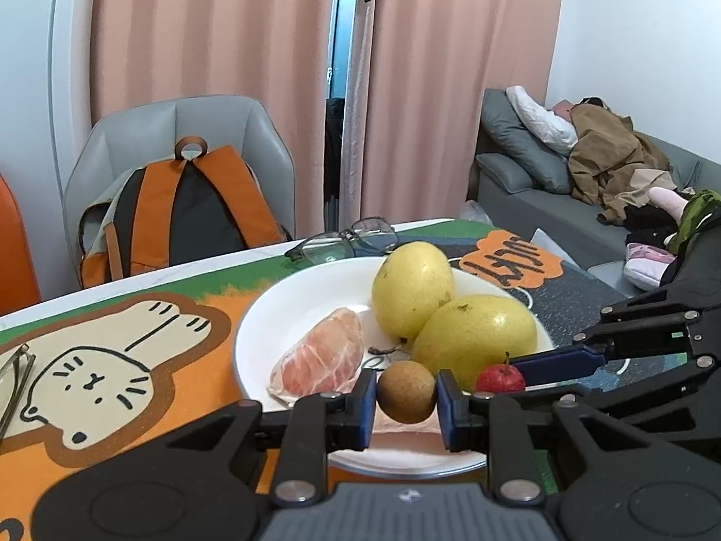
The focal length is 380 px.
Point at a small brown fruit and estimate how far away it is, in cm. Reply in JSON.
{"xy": [405, 384], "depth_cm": 14.0}
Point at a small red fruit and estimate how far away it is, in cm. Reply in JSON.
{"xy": [499, 377], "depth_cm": 18.7}
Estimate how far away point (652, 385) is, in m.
0.13
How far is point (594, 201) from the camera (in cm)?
178.4
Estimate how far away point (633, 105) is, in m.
1.87
